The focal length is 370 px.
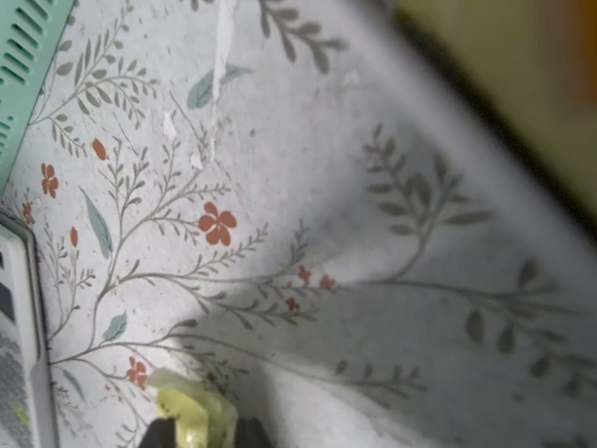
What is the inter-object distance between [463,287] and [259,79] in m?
0.064

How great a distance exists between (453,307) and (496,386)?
0.053ft

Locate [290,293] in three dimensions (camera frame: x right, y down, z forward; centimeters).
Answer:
(-0.3, 1.8, 10.6)

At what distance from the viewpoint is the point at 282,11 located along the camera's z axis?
3.54 inches

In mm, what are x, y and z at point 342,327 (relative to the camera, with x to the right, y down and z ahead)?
(10, 25, 101)

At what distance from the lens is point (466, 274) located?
8.5 centimetres

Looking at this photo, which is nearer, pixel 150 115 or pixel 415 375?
pixel 415 375

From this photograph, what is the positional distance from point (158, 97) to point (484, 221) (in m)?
0.093

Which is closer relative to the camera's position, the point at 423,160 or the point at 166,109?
the point at 423,160

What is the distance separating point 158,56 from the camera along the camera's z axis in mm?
110

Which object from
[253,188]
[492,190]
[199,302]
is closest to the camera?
[492,190]

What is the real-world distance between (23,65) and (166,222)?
88mm

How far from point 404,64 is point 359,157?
1.9 centimetres

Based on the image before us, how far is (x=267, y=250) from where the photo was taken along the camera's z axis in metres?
0.107

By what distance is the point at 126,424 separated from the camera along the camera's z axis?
0.170 metres

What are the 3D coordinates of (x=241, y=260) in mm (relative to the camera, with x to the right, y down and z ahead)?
(-18, 10, 112)

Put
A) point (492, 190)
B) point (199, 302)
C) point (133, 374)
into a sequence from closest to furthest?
point (492, 190) < point (199, 302) < point (133, 374)

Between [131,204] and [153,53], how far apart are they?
51 mm

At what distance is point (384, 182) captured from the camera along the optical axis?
0.089m

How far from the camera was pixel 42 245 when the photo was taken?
17.5cm

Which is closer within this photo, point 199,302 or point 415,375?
point 415,375

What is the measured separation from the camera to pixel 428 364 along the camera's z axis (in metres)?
0.092

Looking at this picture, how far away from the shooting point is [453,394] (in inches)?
3.58
